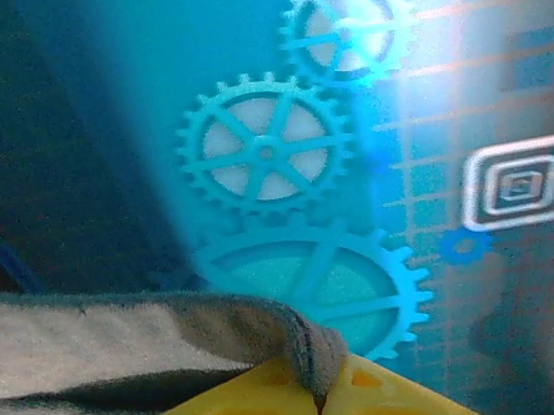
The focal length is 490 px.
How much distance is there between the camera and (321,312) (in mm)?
479

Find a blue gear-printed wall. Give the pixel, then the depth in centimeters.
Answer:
[65,54], 29.8 centimeters

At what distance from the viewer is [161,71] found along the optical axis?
0.306m

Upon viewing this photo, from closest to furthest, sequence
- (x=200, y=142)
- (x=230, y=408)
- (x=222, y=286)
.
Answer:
(x=230, y=408), (x=200, y=142), (x=222, y=286)

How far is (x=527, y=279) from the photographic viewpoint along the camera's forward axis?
0.456m

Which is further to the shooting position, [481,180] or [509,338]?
[509,338]

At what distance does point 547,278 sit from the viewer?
1.498ft

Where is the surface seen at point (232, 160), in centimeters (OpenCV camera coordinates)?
(-3.1, -3.4, 35.3)

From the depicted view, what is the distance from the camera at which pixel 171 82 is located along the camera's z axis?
1.023 ft

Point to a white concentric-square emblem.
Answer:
(522, 182)

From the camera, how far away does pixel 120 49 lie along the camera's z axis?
0.296m

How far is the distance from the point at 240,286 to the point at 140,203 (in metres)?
0.123

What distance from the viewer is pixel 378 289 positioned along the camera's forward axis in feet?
1.504

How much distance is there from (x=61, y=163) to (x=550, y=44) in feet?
1.111

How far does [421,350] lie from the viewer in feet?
1.749

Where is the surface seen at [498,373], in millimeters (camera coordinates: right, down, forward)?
(271, 203, 574)

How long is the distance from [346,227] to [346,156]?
0.073 m

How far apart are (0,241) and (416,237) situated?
33.8 centimetres

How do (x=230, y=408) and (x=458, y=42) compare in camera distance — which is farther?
(x=458, y=42)
